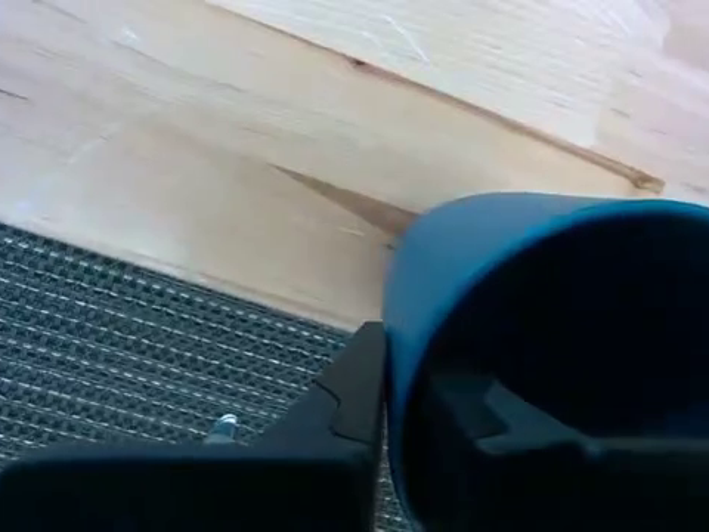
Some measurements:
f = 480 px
Prompt: how far away is the surface at x=656, y=130 from the camera in this shot
a. 2 centimetres b. 4 centimetres c. 20 centimetres d. 9 centimetres
Response: c

Prompt: Taking depth into account, what's the distance between the surface at x=229, y=291 and the surface at x=167, y=96?
a. 7 centimetres b. 3 centimetres c. 5 centimetres d. 2 centimetres
Response: a

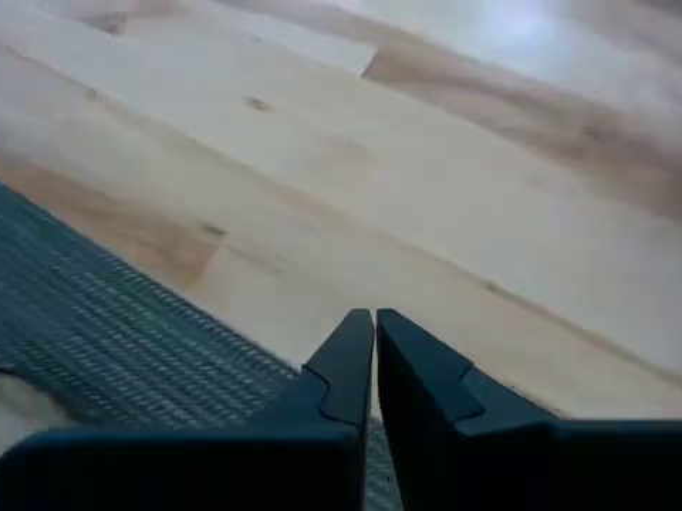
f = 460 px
Prompt: how far away is the surface at x=44, y=135 from the camera in this shot
a. 34 centimetres b. 58 centimetres
Response: a

Prompt: Taking depth into account, what's the distance between the surface at x=247, y=354 and the surface at x=259, y=317?
a. 8 centimetres b. 4 centimetres c. 2 centimetres d. 1 centimetre
Response: c

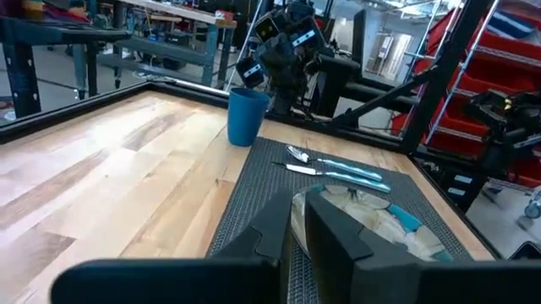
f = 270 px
Prompt: how far away is the surface at x=193, y=15 from the camera in this shot
a. 425 centimetres b. 262 centimetres
Response: b

Prompt: Taking depth into account, what's the distance between the surface at x=52, y=143 and the surface at x=307, y=172?
a. 42 centimetres b. 87 centimetres
Response: a

